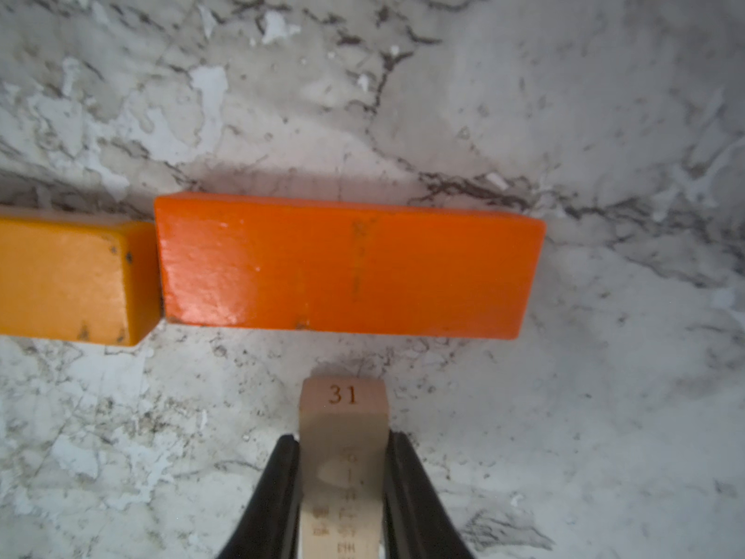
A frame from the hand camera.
gripper translation to the orange block at (268, 263): 1.6 centimeters left, then 5.8 centimeters up, then 0.3 centimeters forward
